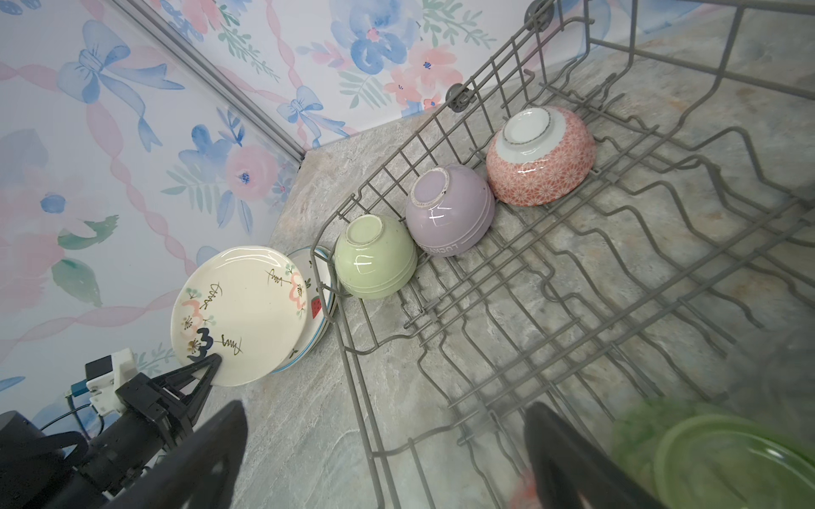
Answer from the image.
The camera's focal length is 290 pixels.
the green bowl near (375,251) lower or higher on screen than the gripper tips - Higher.
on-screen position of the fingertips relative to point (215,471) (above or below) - Above.
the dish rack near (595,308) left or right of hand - Right.
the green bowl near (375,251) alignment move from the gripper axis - 0.009 metres to the left / 0.063 metres down.
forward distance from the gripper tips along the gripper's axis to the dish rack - 0.149 metres.
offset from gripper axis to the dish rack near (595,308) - 0.196 metres to the right / 0.071 metres down.
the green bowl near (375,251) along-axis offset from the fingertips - 0.246 metres.
